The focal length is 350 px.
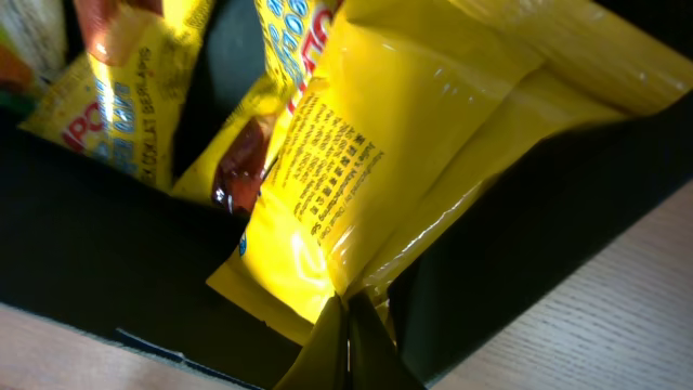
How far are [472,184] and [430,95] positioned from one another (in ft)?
0.075

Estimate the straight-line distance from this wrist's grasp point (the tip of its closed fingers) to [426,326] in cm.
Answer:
2.4

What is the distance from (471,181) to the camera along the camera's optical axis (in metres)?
0.082

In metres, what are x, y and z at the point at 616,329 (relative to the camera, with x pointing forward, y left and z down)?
(0.186, -0.146, 0.073)

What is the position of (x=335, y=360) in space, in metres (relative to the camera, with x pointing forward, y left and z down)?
(0.063, 0.001, 0.030)

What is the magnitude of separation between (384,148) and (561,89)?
0.042 metres

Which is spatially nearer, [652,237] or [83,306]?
[83,306]

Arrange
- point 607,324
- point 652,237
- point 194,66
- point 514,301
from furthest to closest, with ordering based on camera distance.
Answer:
point 607,324
point 652,237
point 194,66
point 514,301

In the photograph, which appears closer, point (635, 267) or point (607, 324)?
point (635, 267)

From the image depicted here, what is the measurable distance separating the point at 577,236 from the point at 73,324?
11.6 centimetres

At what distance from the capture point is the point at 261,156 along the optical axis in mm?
120

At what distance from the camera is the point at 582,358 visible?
0.200m

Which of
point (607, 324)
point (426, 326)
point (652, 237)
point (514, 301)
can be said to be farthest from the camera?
point (607, 324)

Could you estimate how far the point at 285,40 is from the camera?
10.3 centimetres

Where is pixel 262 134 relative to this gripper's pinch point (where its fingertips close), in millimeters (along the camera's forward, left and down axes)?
(24, 27, -55)

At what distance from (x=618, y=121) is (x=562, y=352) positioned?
0.575 feet

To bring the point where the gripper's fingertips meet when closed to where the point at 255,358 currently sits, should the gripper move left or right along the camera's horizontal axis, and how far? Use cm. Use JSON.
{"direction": "left", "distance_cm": 2.5}

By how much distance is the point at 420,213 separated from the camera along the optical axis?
8.5cm

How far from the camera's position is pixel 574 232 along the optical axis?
68mm

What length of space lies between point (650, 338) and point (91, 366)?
1.162 feet

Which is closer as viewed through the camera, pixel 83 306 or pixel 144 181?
pixel 83 306

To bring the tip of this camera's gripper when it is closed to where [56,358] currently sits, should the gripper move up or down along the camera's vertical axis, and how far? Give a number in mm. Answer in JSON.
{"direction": "down", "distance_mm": 82}

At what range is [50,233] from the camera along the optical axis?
0.332ft

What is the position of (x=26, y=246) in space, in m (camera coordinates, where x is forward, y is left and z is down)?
(0.095, 0.087, 0.015)

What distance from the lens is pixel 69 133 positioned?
116 mm

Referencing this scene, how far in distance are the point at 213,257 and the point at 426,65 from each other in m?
0.094

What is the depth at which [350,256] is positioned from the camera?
0.292 feet
